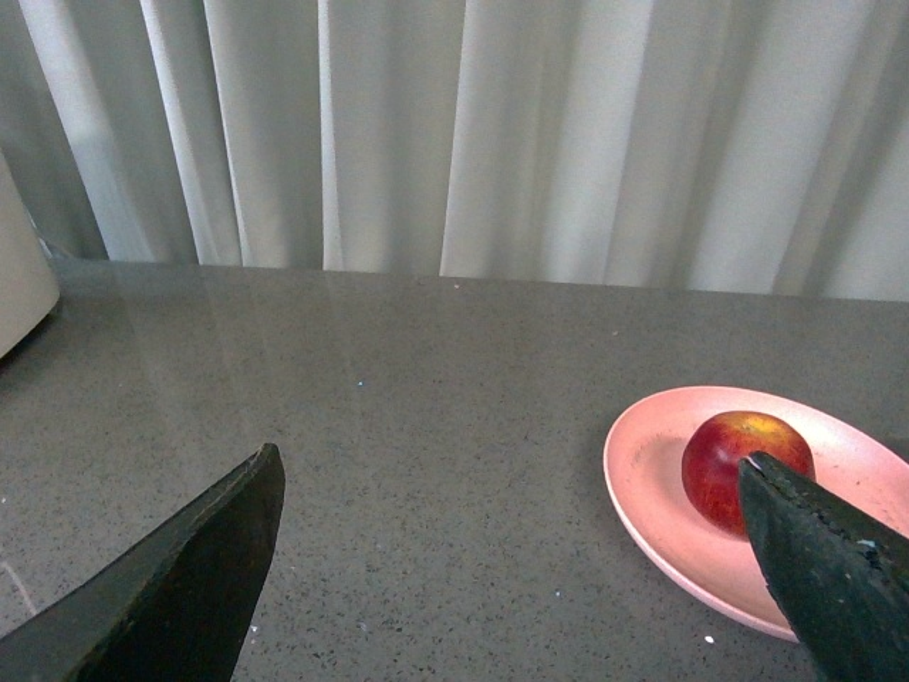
The apple at pixel (736,434) lies to the gripper's right.
The remaining forward travel before the fingers are even with the apple at pixel (736,434) is 20.9 cm.
